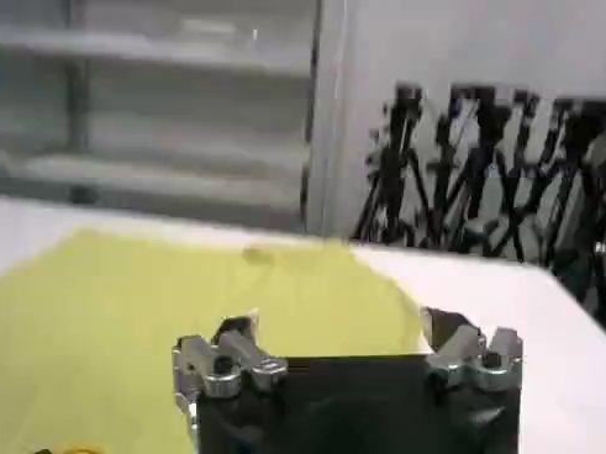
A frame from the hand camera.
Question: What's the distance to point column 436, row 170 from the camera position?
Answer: 1242 millimeters

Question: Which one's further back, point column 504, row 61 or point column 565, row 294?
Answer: Point column 504, row 61

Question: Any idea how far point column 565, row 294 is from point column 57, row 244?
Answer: 631 millimeters

